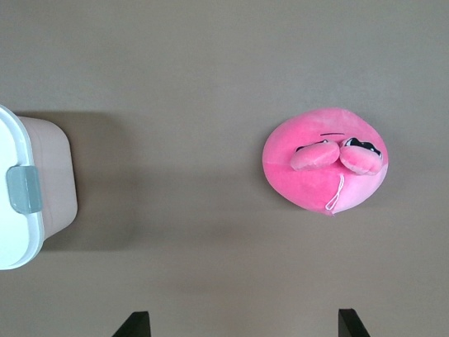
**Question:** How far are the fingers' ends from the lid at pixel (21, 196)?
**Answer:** 41.0 cm

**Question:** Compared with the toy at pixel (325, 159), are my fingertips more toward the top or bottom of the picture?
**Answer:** bottom

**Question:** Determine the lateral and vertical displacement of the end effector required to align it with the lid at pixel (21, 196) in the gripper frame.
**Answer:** 31.2 cm to the left; 3.4 cm up

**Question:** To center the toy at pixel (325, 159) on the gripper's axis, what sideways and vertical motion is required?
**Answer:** 8.3 cm to the right; 8.2 cm up

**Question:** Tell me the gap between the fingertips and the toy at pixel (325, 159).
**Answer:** 25.5 cm

